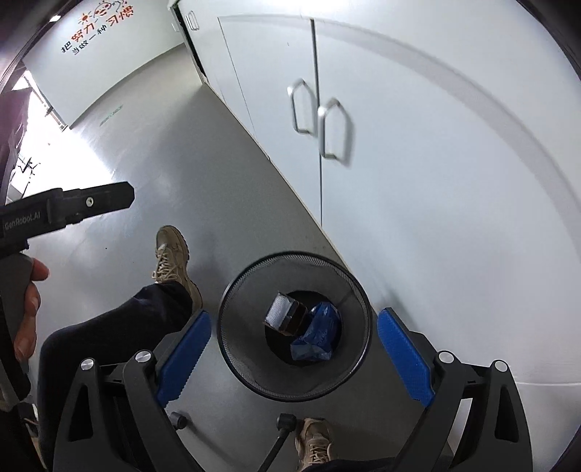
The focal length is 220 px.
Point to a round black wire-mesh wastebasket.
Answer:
(240, 349)

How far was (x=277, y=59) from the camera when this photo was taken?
0.236 meters

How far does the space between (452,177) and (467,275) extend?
10.2 centimetres

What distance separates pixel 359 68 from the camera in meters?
0.141

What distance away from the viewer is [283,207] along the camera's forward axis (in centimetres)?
70.9

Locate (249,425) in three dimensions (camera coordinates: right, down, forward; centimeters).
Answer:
(-13.0, 51.2, 49.7)

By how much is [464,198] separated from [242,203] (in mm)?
688

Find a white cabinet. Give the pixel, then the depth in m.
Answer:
(436, 218), 0.180 m

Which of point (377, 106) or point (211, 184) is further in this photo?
point (211, 184)

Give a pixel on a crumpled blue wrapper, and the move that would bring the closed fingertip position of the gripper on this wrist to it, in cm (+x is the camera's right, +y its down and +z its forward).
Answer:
[320, 336], offset (5.7, 15.4, 33.9)

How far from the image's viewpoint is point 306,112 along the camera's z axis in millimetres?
289

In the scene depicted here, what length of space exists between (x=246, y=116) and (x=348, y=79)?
610 millimetres

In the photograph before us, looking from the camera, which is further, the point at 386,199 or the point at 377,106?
the point at 386,199

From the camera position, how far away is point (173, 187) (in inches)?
32.16

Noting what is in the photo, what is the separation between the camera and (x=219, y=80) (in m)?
0.691

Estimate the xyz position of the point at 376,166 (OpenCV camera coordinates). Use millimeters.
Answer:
(94, -96, 229)

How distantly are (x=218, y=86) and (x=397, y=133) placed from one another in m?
1.009

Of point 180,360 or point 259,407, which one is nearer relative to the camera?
point 180,360

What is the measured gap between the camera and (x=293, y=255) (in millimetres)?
416

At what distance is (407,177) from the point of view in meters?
0.189
